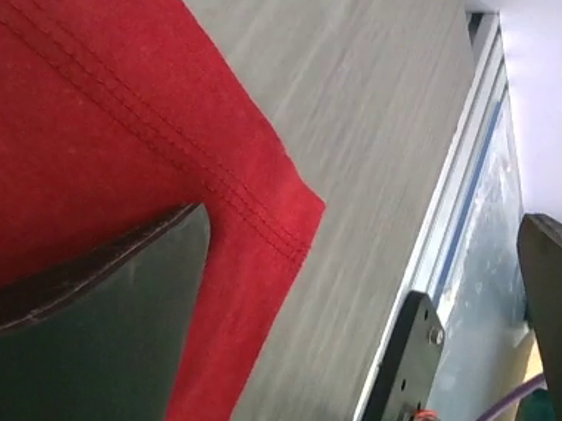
State the lateral offset of the red cloth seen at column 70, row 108 with respect to the gripper tips.
Answer:
0.058 metres to the left
